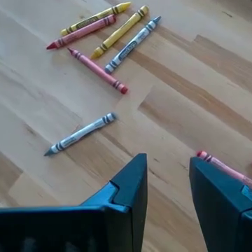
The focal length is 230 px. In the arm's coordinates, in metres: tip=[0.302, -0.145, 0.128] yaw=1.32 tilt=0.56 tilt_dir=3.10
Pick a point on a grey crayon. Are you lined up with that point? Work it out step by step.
Grey crayon: pixel (82, 134)
Where the gripper would land: (179, 167)
Gap right in the image ≈ -0.107 m
Gap up in the image ≈ 0.036 m
Image right, in the arm's axes = (cos(yaw), sin(yaw)) = (cos(1.32), sin(1.32)) = (0.248, 0.969)
Image up, in the arm's axes = (-sin(yaw), cos(yaw)) = (-0.969, 0.248)
Move = gap right × image right + gap up × image up = -0.107 × (0.248, 0.969) + 0.036 × (-0.969, 0.248) = (-0.061, -0.095) m
Target = tip + move = (0.302, -0.145) + (-0.061, -0.095) = (0.241, -0.240) m
Length of the move = √((-0.061)² + (-0.095)²) = 0.113 m
Lined up (within 0.02 m)? 0.113 ≥ 0.02, so no
